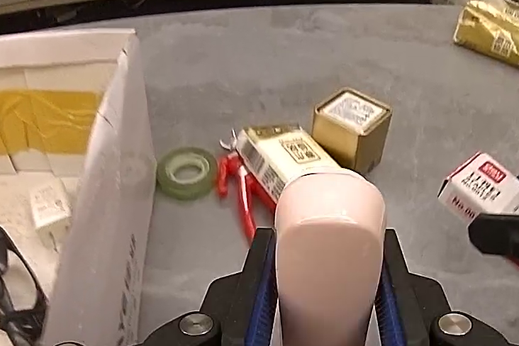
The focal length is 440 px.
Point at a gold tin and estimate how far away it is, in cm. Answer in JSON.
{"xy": [351, 127], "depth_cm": 30.1}
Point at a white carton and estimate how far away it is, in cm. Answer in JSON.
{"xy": [286, 160], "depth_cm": 28.2}
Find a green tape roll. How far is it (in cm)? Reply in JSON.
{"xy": [186, 171], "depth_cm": 31.0}
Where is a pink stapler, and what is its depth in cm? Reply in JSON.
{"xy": [328, 279], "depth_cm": 8.9}
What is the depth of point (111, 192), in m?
0.17
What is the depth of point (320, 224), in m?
0.09
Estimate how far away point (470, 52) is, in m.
0.54
